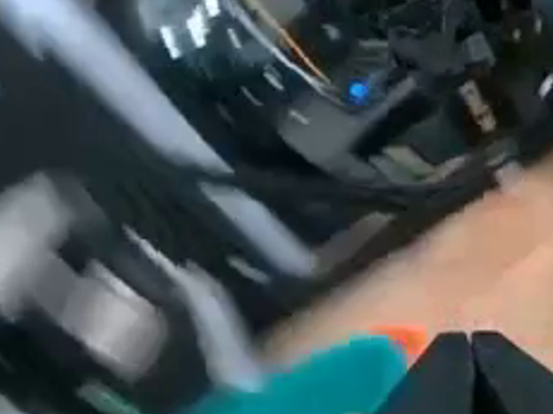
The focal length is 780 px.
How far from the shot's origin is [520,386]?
83 mm

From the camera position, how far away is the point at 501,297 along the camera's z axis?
1.756 ft

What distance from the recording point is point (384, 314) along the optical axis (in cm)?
68.9

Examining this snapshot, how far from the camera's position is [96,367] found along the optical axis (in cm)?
92.3

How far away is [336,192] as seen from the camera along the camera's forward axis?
77.5cm

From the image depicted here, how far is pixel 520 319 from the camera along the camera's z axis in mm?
493

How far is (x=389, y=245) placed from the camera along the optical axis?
79.6 centimetres

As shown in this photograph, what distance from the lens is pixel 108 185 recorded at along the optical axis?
0.81 meters

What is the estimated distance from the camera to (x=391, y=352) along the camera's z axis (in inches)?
15.17
